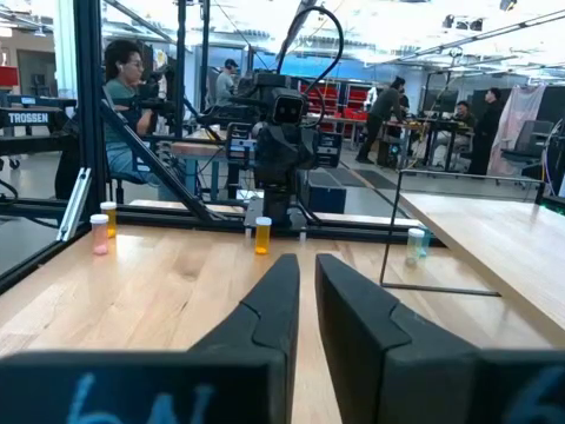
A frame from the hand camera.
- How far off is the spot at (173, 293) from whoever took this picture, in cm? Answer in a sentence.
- In this image, the depth of the spot at (173, 293) is roughly 51.0 centimetres.
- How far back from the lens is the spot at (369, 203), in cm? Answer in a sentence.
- The distance between the lens and the spot at (369, 203) is 365.0 centimetres.
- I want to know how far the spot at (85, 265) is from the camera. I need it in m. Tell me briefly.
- The spot at (85, 265) sits 0.569 metres from the camera.
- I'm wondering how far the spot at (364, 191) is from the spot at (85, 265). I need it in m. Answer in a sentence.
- The segment joining the spot at (85, 265) and the spot at (364, 191) has a length of 3.761 metres.
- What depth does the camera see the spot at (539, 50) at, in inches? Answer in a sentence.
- Relative to the camera, the spot at (539, 50) sits at a depth of 181.4 inches.
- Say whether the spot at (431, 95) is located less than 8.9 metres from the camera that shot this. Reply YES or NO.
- YES
